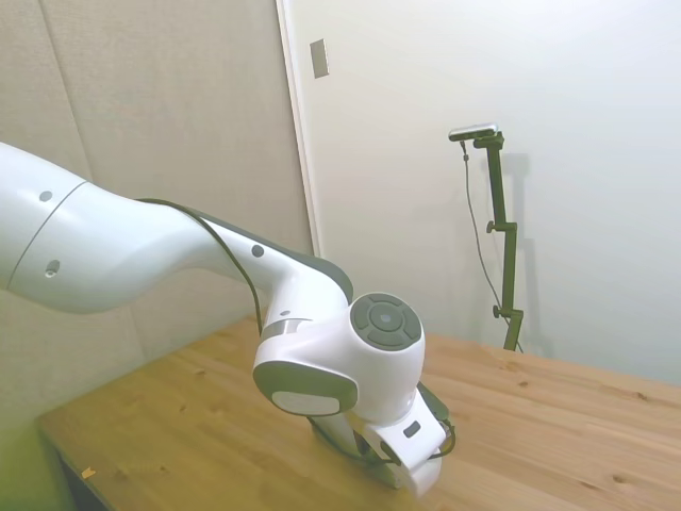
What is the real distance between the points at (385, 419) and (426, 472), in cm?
8.2
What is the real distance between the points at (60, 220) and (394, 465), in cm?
45.1
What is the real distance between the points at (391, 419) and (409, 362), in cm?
10.5
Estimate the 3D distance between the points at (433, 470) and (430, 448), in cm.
4.0
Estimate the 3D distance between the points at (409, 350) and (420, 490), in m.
0.207
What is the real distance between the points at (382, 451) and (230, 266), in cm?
30.4
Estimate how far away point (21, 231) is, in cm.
30.7
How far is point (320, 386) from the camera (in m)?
0.402
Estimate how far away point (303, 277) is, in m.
0.478
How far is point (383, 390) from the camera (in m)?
0.413
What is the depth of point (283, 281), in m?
0.485
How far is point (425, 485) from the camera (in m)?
0.487
